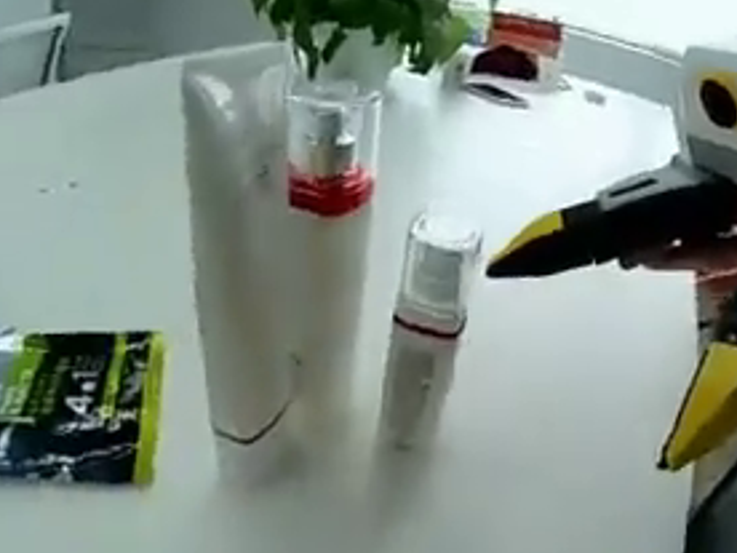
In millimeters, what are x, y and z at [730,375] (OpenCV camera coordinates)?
(121, 29, 159)

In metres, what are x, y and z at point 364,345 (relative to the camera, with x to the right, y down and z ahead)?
(-0.002, 0.043, 0.353)

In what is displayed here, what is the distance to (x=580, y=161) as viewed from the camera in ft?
2.641

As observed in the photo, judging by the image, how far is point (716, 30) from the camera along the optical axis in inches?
71.58

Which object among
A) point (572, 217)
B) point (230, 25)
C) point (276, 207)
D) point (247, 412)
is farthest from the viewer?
point (230, 25)

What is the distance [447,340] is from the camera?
0.231m

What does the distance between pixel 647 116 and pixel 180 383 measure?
141.6 cm

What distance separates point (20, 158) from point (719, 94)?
0.725m

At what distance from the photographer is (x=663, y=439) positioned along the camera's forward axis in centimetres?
30.4

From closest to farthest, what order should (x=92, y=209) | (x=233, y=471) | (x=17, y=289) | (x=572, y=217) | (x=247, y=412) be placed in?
(x=247, y=412) → (x=233, y=471) → (x=572, y=217) → (x=17, y=289) → (x=92, y=209)

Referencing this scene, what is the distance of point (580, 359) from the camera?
366 mm

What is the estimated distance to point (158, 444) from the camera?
0.264m

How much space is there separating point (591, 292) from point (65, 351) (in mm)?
401

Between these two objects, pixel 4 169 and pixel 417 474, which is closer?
pixel 417 474

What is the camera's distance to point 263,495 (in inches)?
9.70

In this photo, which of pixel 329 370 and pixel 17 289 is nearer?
pixel 329 370

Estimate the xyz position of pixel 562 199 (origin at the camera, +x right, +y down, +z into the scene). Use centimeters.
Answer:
(23.0, -9.6, 64.4)

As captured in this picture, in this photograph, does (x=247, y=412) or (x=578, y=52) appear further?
(x=578, y=52)

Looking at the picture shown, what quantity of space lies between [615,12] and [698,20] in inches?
13.88

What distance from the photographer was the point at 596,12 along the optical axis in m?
2.031

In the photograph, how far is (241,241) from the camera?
0.187m

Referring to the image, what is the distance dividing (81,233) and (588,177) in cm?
63.7

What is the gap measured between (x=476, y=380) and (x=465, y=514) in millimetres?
102
